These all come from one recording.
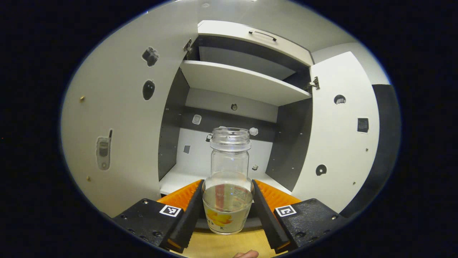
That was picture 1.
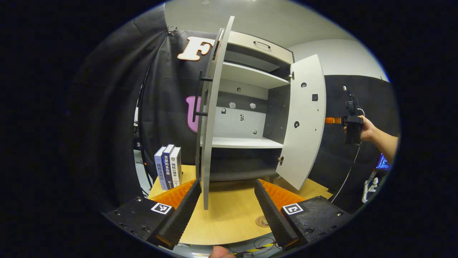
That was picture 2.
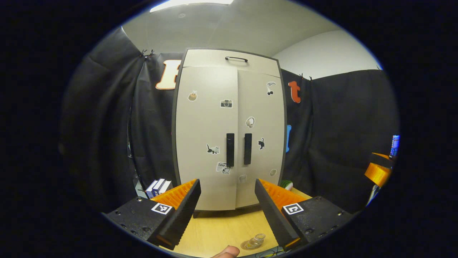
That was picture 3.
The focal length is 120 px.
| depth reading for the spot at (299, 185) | 37 in |
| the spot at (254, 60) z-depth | 19 in |
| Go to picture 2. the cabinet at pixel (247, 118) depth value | 32 in |
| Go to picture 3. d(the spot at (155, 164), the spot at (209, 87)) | 27 in |
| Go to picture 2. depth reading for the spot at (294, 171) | 19 in |
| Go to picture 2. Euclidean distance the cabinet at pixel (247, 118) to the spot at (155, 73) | 30 in |
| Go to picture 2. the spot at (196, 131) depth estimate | 31 in |
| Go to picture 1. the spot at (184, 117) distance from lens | 20 in |
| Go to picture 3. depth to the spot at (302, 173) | 37 in |
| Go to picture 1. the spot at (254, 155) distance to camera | 22 in |
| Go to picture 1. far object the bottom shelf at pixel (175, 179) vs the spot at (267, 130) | the spot at (267, 130) |
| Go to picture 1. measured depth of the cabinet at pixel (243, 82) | 15 in |
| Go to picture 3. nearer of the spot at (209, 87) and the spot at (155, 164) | the spot at (209, 87) |
